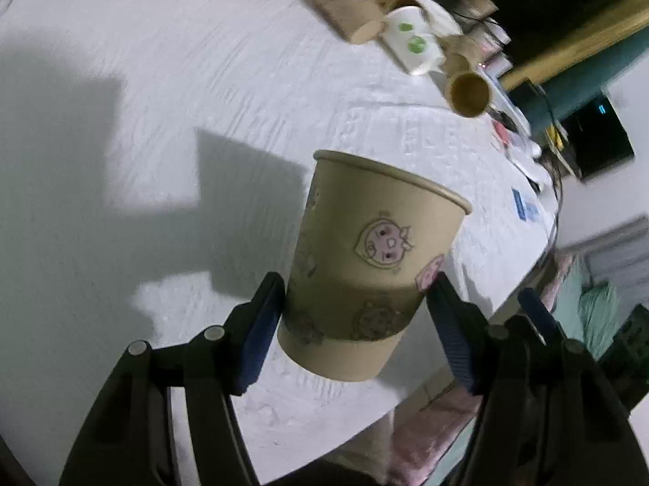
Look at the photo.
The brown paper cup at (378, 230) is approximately 5.1 cm in width.
